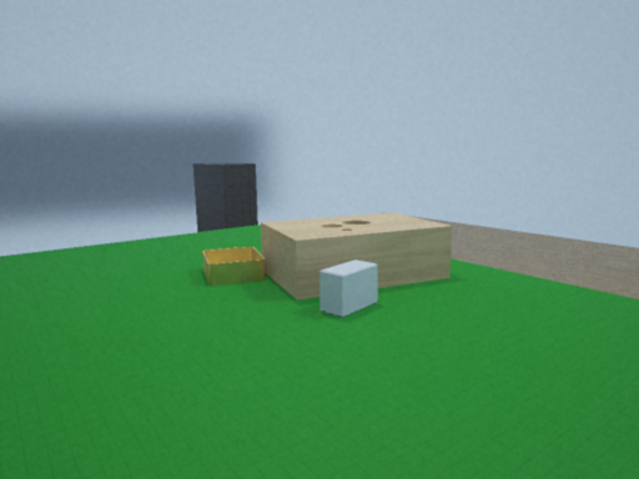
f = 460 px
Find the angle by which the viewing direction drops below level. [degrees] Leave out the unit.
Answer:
11
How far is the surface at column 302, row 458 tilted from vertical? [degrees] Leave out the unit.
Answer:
90
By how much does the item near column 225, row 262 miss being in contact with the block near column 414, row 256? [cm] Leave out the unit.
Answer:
0.6
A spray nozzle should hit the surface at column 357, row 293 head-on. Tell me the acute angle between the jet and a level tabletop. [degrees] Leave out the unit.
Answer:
0
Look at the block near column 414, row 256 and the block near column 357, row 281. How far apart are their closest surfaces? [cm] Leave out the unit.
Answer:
2.0
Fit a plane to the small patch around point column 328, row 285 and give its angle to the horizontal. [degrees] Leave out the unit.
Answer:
90
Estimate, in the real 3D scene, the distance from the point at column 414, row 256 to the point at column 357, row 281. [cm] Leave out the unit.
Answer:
13.2
